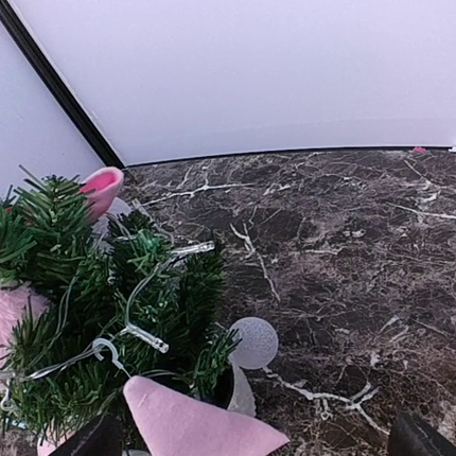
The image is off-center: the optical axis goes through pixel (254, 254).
With x right, y down, z forward as the camera axes, give the position of the pink felt triangle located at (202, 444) relative to the gripper's fingertips in cm. (-2.9, 5.2, 8.5)
Give the 3D coordinates of the ball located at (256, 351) relative to the camera origin, in cm, with the axis convention x right, y down, z forward. (0.2, 10.3, 37.5)
